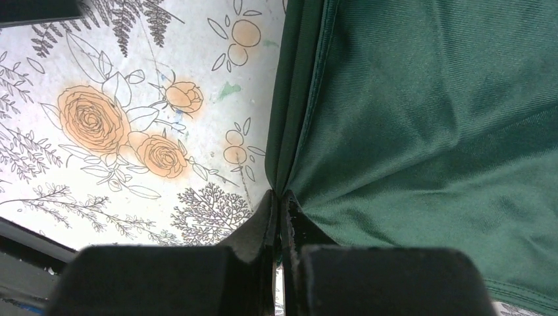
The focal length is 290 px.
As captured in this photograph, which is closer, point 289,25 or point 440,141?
point 289,25

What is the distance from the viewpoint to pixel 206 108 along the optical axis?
143 millimetres

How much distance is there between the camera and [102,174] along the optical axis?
171 millimetres

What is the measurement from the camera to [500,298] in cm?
18.1

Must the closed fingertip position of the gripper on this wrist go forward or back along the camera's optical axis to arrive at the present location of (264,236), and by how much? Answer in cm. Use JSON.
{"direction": "back", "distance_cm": 6.3}

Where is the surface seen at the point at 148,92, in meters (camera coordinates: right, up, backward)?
(-0.067, 0.035, -0.142)

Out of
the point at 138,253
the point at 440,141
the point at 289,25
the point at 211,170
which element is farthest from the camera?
the point at 211,170

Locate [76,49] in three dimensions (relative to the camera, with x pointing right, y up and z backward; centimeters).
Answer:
(-9.9, 5.4, -13.6)

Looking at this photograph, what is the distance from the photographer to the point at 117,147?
160mm

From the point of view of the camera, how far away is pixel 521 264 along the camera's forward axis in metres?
0.168

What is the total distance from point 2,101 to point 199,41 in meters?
0.121

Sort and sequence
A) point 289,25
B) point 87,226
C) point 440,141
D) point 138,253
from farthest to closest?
point 87,226 > point 440,141 > point 289,25 > point 138,253

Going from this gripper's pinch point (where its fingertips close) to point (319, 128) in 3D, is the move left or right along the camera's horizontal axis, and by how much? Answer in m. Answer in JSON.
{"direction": "right", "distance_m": 0.019}

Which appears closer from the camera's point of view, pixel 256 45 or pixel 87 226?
pixel 256 45

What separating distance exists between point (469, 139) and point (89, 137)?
0.660ft

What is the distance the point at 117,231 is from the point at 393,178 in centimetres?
18.1

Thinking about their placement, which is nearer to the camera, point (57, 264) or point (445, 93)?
point (445, 93)

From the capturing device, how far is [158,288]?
3.1 centimetres

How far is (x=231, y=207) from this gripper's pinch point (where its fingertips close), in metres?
0.038

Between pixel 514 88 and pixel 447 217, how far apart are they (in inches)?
2.91

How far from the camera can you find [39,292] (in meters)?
0.238

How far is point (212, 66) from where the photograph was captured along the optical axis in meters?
0.132

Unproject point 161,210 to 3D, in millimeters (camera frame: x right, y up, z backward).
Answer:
(-76, -31, -179)

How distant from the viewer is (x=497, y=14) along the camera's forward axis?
0.112 m

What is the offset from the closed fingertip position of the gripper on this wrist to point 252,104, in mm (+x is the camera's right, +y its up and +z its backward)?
(-14, 46, 10)

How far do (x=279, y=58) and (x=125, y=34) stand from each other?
72 mm

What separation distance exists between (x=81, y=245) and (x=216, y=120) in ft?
0.500
